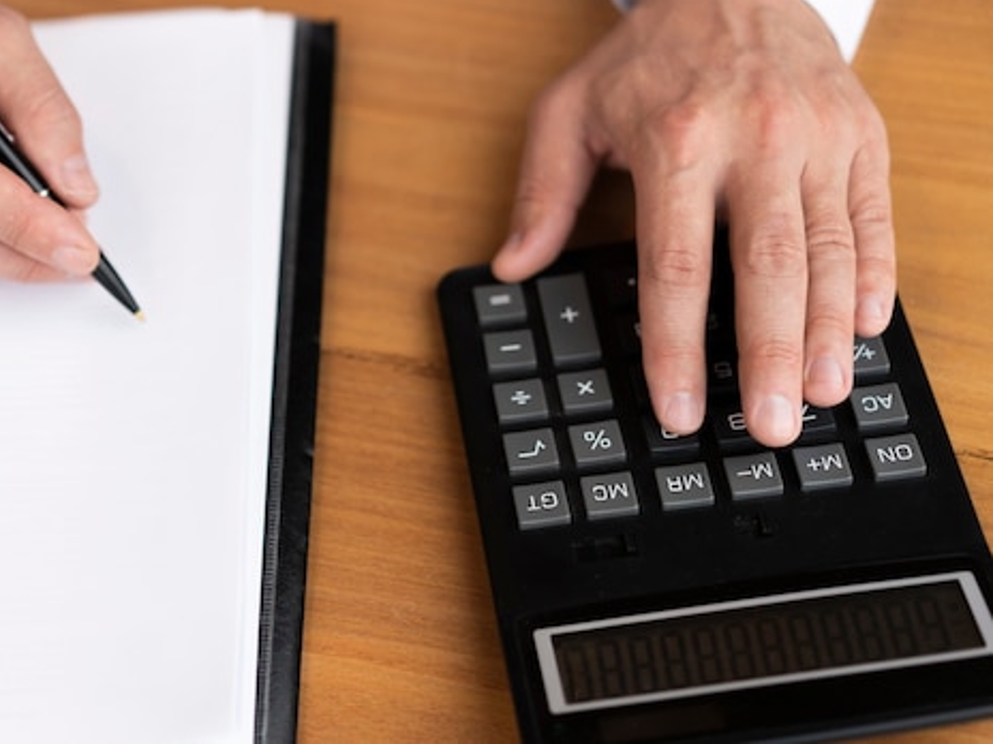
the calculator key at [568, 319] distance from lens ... 60.4 cm
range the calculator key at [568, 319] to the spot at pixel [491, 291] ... 2.7 cm
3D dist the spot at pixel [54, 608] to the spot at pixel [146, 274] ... 11.5 cm
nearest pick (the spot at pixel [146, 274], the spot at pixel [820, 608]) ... The spot at pixel [820, 608]
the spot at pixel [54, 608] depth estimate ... 56.2 cm
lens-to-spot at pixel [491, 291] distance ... 61.7 cm
